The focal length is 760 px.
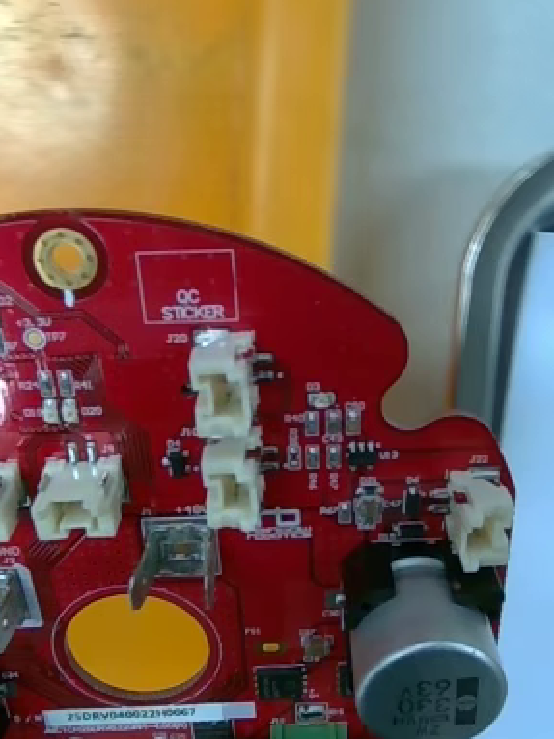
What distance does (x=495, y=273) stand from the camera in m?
0.193

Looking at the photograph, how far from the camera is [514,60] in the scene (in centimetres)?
21.6

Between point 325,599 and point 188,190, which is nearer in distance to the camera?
point 325,599

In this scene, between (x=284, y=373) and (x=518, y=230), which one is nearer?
(x=284, y=373)

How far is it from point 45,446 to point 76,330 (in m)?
0.017

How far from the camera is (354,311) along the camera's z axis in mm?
95

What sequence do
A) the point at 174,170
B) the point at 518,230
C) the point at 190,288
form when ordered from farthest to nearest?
the point at 174,170 > the point at 518,230 > the point at 190,288

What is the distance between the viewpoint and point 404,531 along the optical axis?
104mm

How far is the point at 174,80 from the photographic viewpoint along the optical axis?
0.691 ft

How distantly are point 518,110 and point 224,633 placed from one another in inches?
6.82

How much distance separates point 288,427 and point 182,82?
5.60 inches

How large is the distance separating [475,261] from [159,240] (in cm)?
12.1

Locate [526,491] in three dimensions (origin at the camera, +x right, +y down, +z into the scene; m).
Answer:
(0.078, 0.038, 0.232)

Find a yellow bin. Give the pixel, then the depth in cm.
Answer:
(109, 43), 20.9 cm

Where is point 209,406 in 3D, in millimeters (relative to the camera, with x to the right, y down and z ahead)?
(-8, 4, 90)

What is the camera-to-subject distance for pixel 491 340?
0.196 metres

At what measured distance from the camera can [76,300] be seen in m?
0.093

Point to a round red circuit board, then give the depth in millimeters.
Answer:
[165, 487], 102 millimeters

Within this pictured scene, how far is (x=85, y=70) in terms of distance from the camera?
0.209 m
